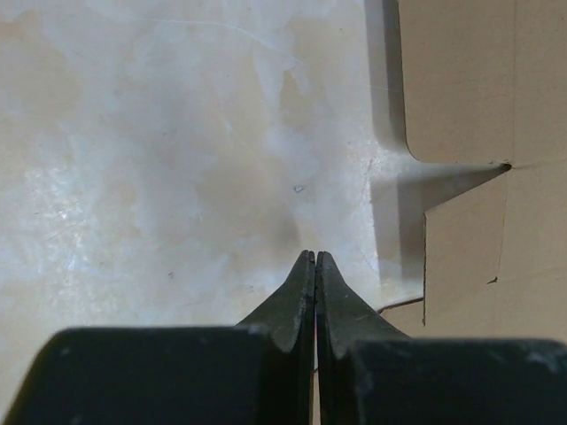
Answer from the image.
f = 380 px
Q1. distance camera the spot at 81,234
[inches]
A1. 6.1 in

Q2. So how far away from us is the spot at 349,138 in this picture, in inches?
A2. 6.2 in

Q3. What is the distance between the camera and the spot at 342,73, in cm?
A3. 14.9 cm

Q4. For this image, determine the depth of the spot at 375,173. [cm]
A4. 16.2 cm

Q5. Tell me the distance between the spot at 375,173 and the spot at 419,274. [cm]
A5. 5.6 cm

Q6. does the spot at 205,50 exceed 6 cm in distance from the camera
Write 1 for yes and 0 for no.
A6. 1

